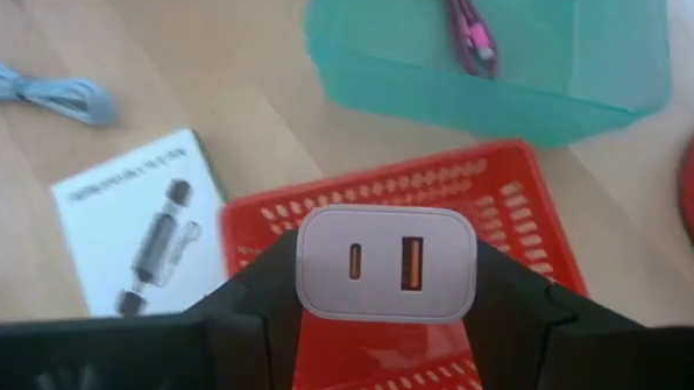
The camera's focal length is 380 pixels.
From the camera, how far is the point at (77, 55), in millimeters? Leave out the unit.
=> 248
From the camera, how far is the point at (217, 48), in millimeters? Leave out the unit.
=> 255
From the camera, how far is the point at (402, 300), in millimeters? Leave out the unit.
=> 88
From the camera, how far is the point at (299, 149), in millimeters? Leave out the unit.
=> 239
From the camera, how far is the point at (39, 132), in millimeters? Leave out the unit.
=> 233
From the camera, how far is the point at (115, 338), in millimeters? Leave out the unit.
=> 35
